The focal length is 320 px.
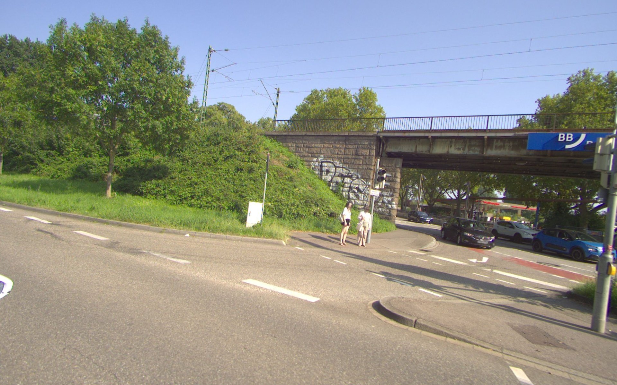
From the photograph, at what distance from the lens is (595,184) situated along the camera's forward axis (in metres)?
43.3

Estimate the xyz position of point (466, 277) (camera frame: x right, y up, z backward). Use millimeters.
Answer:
(4261, -2011, -8642)

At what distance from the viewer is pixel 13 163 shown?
27507 mm

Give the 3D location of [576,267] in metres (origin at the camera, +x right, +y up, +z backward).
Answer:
(11.33, -2.72, -13.47)

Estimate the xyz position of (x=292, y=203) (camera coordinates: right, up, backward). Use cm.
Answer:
(-88, -14, -1623)

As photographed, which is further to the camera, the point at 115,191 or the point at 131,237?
the point at 115,191

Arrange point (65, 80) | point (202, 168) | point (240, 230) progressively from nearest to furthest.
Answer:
point (240, 230), point (65, 80), point (202, 168)

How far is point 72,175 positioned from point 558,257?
31835 mm

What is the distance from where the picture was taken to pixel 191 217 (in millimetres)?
12248

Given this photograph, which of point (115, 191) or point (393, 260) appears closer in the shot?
point (393, 260)

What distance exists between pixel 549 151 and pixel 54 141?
1429 inches

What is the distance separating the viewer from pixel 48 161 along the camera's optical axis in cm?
2614

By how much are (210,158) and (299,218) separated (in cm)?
855

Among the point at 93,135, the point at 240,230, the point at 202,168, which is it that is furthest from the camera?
the point at 202,168

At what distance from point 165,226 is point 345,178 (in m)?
14.9

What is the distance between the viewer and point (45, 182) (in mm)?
20448

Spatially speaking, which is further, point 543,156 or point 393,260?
point 543,156

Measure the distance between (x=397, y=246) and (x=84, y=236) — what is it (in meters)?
11.4

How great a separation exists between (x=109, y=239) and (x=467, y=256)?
12914 millimetres

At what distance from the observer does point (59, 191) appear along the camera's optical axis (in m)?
17.6

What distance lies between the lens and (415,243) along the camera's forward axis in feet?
50.2

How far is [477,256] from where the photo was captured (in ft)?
45.1

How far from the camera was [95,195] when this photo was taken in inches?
651
